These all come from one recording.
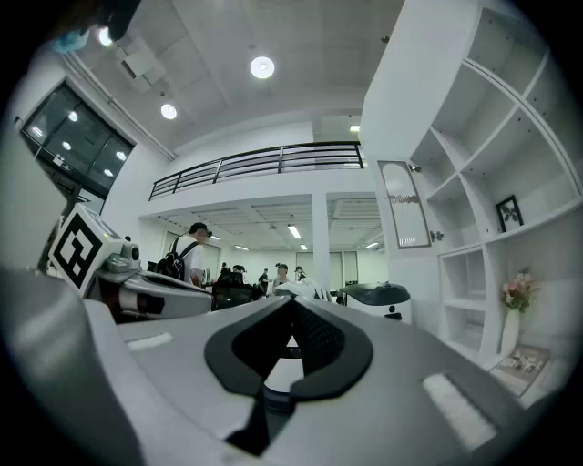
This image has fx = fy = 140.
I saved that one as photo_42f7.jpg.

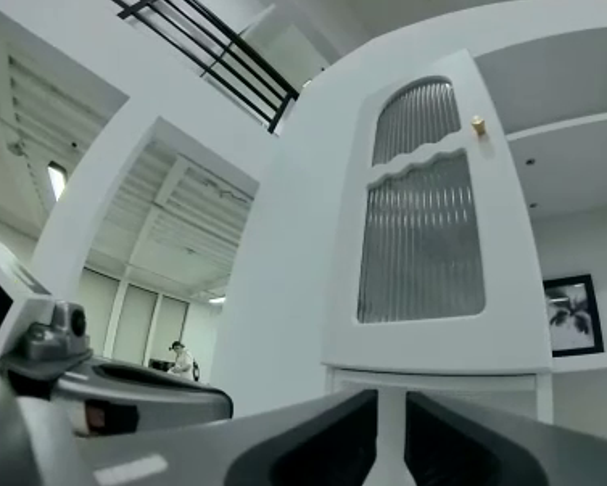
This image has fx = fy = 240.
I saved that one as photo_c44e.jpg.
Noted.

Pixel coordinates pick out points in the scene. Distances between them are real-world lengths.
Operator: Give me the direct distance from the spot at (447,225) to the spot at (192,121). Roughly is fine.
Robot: 1.7m.
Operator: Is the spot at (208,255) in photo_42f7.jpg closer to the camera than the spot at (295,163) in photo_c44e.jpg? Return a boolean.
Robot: False
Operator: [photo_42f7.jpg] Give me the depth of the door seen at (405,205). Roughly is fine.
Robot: 0.6m.
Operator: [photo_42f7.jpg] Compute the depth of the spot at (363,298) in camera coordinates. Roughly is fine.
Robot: 0.9m.
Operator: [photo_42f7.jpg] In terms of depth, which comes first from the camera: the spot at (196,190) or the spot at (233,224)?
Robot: The spot at (196,190).
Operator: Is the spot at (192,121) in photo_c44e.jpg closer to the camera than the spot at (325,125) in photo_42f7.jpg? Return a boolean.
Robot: True
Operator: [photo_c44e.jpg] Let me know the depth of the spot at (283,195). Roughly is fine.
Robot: 1.3m.
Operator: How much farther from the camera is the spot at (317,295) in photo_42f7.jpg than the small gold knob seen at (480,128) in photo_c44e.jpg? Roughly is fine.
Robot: 0.7m.
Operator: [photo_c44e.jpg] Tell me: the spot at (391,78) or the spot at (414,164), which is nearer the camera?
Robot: The spot at (414,164).
